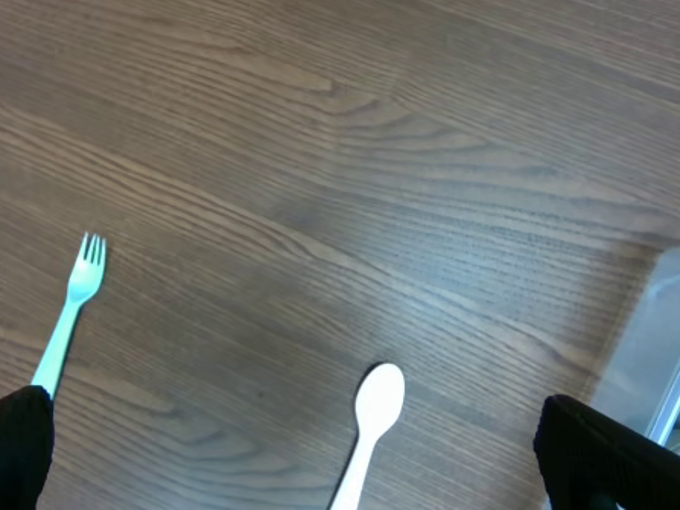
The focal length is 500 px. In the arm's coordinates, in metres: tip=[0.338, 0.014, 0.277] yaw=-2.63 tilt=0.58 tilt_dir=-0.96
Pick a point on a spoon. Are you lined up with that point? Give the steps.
Spoon: at (381, 395)
Where the gripper would land: (321, 326)
Error right in the picture: about 0.044 m
Error up in the picture: about -0.049 m
Picture right, in the arm's axes = (cos(yaw), sin(yaw)) = (cos(-2.63), sin(-2.63)) = (-0.872, -0.490)
Picture up, in the arm's axes = (-sin(yaw), cos(yaw)) = (0.490, -0.872)
Move = error right * picture right + error up * picture up = 0.044 * (-0.872, -0.490) + (-0.049) * (0.490, -0.872) = (-0.062, 0.021) m
New position = tip + move = (0.338, 0.014) + (-0.062, 0.021) = (0.276, 0.035) m
Distance to move = sqrt((-0.062)^2 + 0.021^2) = 0.065 m
Lined up (within 0.02 m)? 0.065 >= 0.02, so no
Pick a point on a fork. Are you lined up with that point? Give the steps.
Fork: at (90, 264)
Where the gripper would land: (321, 326)
Error right in the picture: about -0.183 m
Error up in the picture: about 0.046 m
Picture right, in the arm's axes = (cos(yaw), sin(yaw)) = (cos(-2.63), sin(-2.63)) = (-0.872, -0.490)
Picture up, in the arm's axes = (-sin(yaw), cos(yaw)) = (0.490, -0.872)
Move = error right * picture right + error up * picture up = -0.183 * (-0.872, -0.490) + 0.046 * (0.490, -0.872) = (0.182, 0.050) m
New position = tip + move = (0.338, 0.014) + (0.182, 0.050) = (0.520, 0.064) m
Distance to move = sqrt(0.182^2 + 0.050^2) = 0.189 m
Lined up (within 0.02 m)? 0.189 >= 0.02, so no
